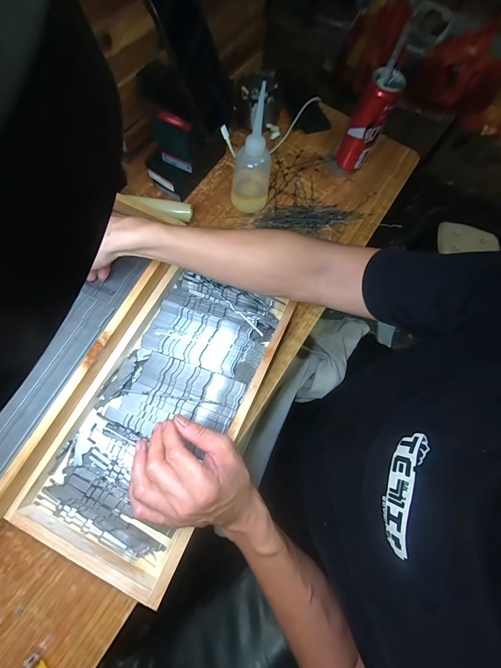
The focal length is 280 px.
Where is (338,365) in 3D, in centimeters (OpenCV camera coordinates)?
(18.0, 6.3, 58.7)

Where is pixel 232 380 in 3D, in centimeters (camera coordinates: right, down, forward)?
(-2.7, 6.4, 39.3)

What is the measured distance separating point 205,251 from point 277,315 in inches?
6.90

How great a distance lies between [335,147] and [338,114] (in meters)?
0.095

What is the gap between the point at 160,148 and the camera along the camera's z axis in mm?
424

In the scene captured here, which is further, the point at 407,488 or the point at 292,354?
the point at 292,354

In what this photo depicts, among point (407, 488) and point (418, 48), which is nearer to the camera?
point (407, 488)

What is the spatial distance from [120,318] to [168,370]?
0.094 meters

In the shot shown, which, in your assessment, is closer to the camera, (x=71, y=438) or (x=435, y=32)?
(x=71, y=438)

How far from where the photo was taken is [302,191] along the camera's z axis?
529mm

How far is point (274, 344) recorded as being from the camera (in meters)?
0.397

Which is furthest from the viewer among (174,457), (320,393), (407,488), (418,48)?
(418,48)

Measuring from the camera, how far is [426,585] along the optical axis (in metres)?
0.201

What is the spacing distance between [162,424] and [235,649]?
63.2 centimetres

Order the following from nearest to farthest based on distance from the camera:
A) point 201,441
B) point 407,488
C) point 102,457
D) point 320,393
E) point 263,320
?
point 407,488, point 201,441, point 102,457, point 263,320, point 320,393

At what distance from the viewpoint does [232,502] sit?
291 mm

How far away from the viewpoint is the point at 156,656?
59.1 cm

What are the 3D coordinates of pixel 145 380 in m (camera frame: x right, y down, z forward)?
(-0.143, 0.062, 0.380)

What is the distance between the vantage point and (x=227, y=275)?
0.332 m

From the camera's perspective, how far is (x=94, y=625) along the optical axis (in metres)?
0.313

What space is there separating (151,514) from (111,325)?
0.218 metres

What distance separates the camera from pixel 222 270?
1.073 ft

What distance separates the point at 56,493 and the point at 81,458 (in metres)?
0.048
